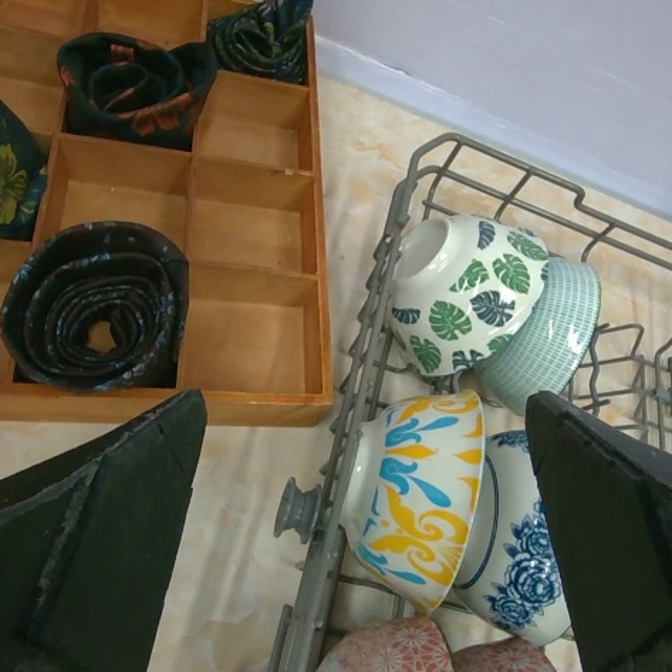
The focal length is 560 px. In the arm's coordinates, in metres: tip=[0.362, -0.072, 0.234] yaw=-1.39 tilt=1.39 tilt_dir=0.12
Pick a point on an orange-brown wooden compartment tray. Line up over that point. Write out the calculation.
Orange-brown wooden compartment tray: at (236, 199)
Where the gripper would land: (274, 510)
Error right in the picture ≈ -0.039 m
Error up in the picture ≈ 0.230 m
Picture right, in the arm's axes = (cos(yaw), sin(yaw)) = (cos(-1.39), sin(-1.39)) = (0.180, -0.984)
Picture up, in the arm's axes = (-sin(yaw), cos(yaw)) = (0.984, 0.180)
Move = error right × picture right + error up × picture up = -0.039 × (0.180, -0.984) + 0.230 × (0.984, 0.180) = (0.219, 0.080) m
New position = tip + move = (0.362, -0.072) + (0.219, 0.080) = (0.581, 0.008) m
Distance to move = √(0.219² + 0.080²) = 0.233 m
Lined up already (within 0.02 m)? 0.233 ≥ 0.02, so no
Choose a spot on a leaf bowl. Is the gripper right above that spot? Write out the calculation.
Leaf bowl: at (470, 273)
Where the gripper would land: (274, 510)
Error right in the picture ≈ 0.095 m
Error up in the picture ≈ 0.131 m
Picture right, in the arm's axes = (cos(yaw), sin(yaw)) = (cos(-1.39), sin(-1.39)) = (0.180, -0.984)
Picture up, in the arm's axes = (-sin(yaw), cos(yaw)) = (0.984, 0.180)
Move = error right × picture right + error up × picture up = 0.095 × (0.180, -0.984) + 0.131 × (0.984, 0.180) = (0.146, -0.070) m
New position = tip + move = (0.362, -0.072) + (0.146, -0.070) = (0.508, -0.142) m
Distance to move = √(0.146² + (-0.070)²) = 0.162 m
Lined up (within 0.02 m)? 0.162 ≥ 0.02, so no
